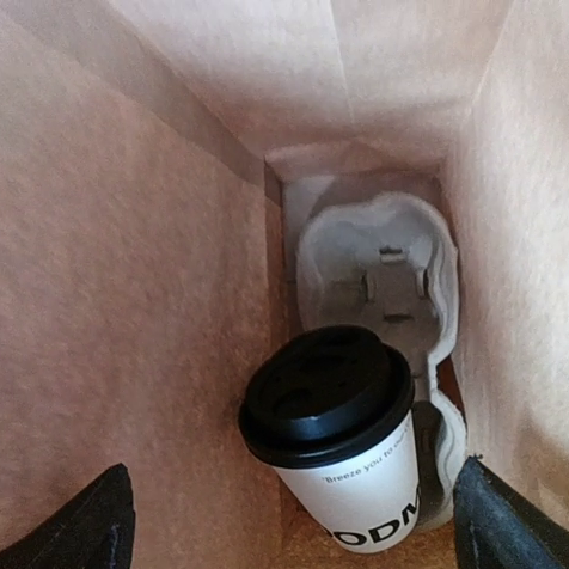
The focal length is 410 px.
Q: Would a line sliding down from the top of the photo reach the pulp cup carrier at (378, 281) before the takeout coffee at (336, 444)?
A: yes
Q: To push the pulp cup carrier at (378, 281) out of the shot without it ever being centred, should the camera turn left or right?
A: left
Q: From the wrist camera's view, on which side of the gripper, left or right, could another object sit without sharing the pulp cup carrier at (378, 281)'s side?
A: left
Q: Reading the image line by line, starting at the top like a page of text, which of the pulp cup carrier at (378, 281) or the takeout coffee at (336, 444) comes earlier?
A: the pulp cup carrier
